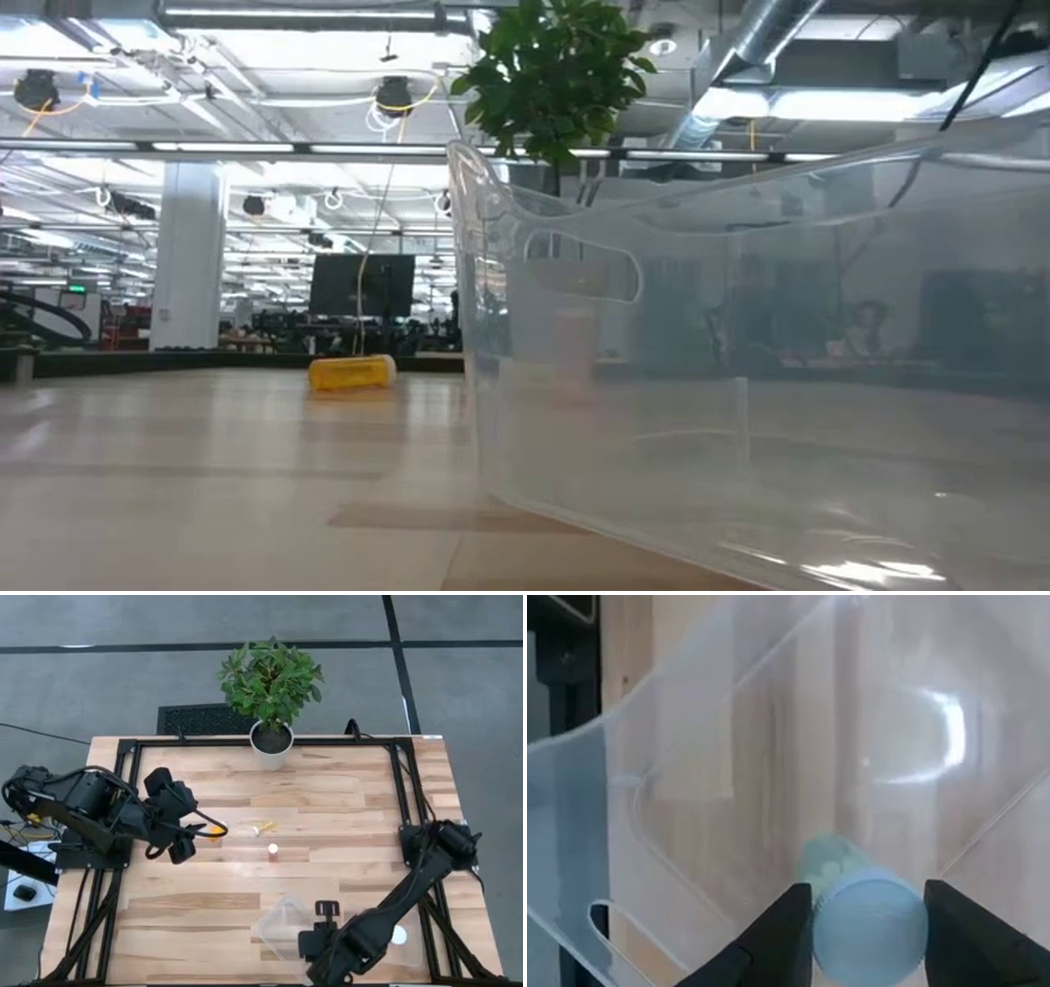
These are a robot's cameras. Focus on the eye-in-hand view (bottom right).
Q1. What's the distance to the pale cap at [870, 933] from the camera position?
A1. roughly 9.4 cm

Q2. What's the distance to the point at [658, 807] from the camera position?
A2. roughly 20.7 cm

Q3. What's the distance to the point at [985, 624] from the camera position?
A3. roughly 20.1 cm

